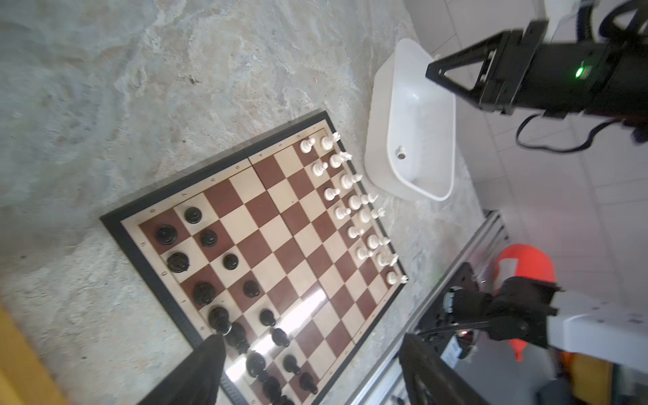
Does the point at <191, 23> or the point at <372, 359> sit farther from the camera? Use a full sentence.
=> Between the point at <191, 23> and the point at <372, 359>, the one lying at greater depth is the point at <372, 359>.
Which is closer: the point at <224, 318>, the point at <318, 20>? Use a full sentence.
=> Of the two, the point at <224, 318> and the point at <318, 20>, the one nearest the camera is the point at <224, 318>.
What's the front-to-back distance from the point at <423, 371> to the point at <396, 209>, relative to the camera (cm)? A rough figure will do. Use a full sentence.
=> The depth of the point at <396, 209> exceeds that of the point at <423, 371> by 34 centimetres.
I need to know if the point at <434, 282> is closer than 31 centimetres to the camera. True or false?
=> False
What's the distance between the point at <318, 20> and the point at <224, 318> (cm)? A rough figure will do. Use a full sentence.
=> The vector from the point at <318, 20> to the point at <224, 318> has a length of 44 centimetres.
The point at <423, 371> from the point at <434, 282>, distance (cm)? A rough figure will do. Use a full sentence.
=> The real-world distance between the point at <423, 371> and the point at <434, 282> is approximately 42 centimetres.
